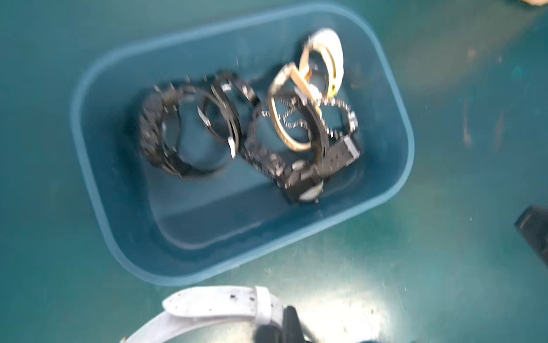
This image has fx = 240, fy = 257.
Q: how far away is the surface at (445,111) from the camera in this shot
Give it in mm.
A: 277
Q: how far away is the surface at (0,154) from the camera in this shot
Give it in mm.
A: 206
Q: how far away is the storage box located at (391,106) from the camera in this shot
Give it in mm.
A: 201
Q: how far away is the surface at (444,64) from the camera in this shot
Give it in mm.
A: 283
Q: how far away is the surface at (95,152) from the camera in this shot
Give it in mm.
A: 168
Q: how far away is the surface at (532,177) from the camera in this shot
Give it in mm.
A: 286
